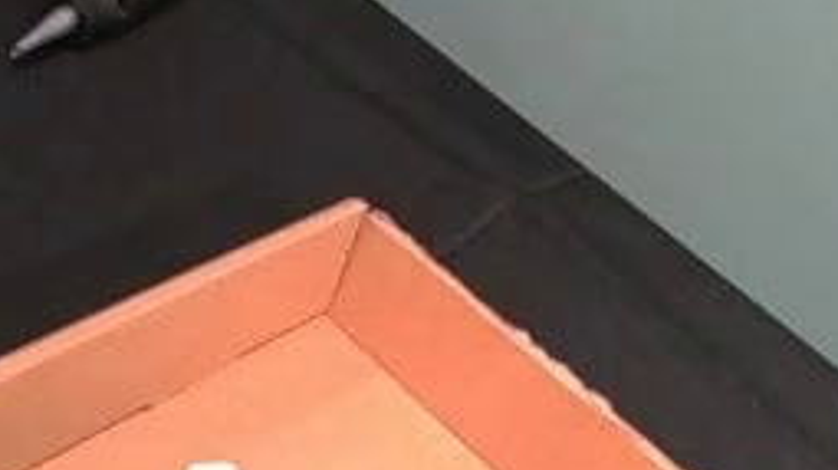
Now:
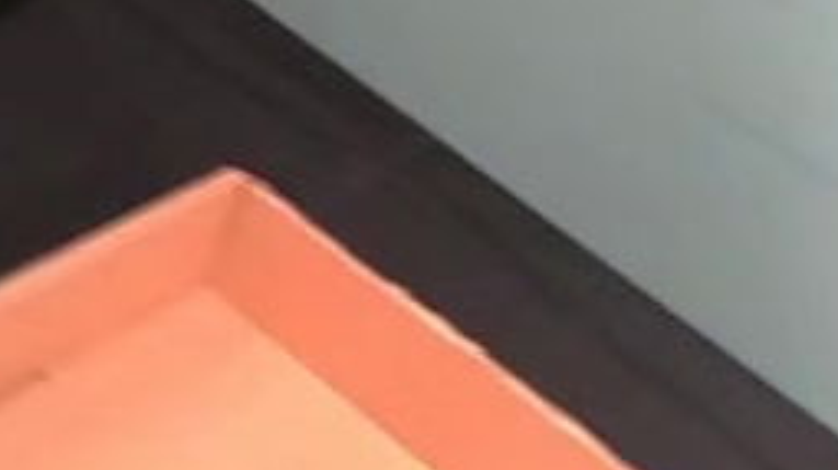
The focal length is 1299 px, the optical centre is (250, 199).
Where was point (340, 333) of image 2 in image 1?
[458, 378]
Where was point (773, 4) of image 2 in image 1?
out of view
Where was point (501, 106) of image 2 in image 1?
[670, 131]
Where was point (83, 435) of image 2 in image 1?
out of view
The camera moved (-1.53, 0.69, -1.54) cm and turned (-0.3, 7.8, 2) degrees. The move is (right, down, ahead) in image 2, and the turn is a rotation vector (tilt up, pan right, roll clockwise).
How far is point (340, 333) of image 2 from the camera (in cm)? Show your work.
Match in image 1: (458, 378)
Lens distortion: small
With the camera's turn undone = (458, 378) rotated by (0.3, -7.8, -2) degrees = (285, 365)
Disparity in x = 285 - 340 = -55 px
Pixels from centre = 285 - 250 = 35 px
Depth = (focal length · move right - pixels from centre · move ahead) / disparity = (1299 · (-1.53) - 35 · (-1.54)) / (-55) = (-1987.47 - (-53.9)) / (-55) = -1933.57 / (-55) = 35.2 cm
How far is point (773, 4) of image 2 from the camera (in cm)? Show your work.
Match in image 1: out of view, so can't triangulate
Estimated depth ≈ 66.0 cm
